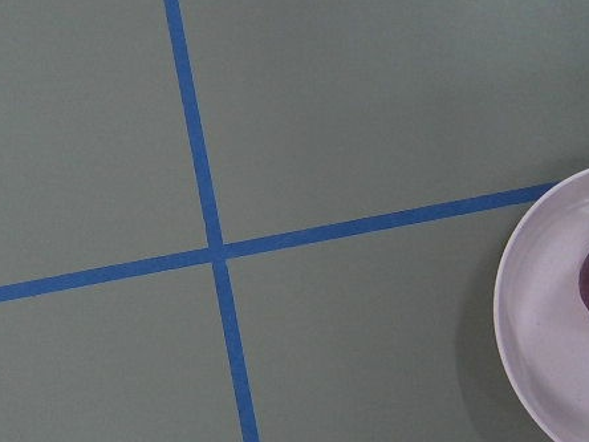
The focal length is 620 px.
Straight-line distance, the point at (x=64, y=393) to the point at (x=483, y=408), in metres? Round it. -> 0.27 m
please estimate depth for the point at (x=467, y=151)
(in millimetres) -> 427 mm
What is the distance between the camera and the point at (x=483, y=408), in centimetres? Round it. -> 40 cm
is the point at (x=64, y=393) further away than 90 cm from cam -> No
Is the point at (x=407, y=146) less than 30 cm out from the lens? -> No
